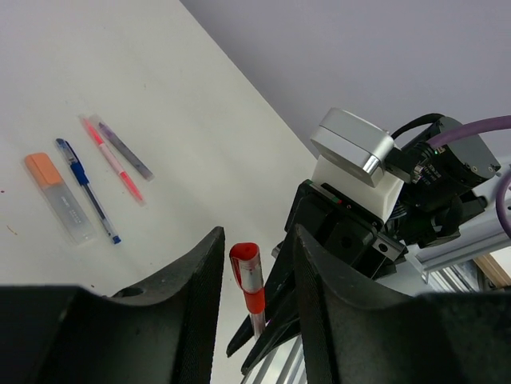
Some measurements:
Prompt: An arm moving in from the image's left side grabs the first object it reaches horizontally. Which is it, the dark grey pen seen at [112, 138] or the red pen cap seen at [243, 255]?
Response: the dark grey pen

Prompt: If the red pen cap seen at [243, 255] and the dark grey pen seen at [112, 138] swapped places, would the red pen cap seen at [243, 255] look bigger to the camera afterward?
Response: no

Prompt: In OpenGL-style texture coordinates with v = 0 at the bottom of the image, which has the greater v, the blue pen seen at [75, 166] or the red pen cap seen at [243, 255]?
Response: the blue pen

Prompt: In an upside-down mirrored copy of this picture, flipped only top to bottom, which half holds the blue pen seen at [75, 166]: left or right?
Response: left

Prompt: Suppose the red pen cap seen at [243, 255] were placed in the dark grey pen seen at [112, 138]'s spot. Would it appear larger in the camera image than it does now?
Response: no

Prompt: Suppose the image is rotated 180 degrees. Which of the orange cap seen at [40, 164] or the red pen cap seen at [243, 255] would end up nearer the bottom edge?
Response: the orange cap

